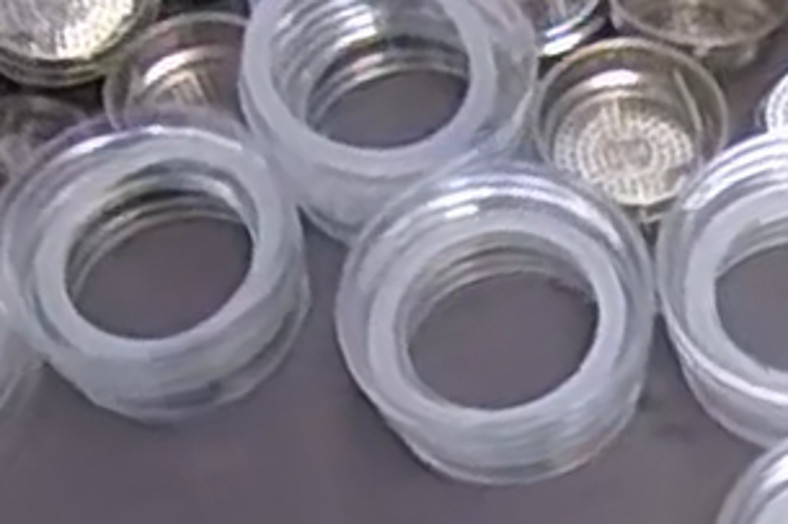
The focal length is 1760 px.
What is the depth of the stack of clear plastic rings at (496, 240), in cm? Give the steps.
Endpoints: (498, 160), (498, 485)
Physical span ~ 7.3 cm
Apparent span = 485 - 160 = 325 px
Distance = focal length * physical span / apparent span = 1760 * 7.3 / 325 = 39.5 cm
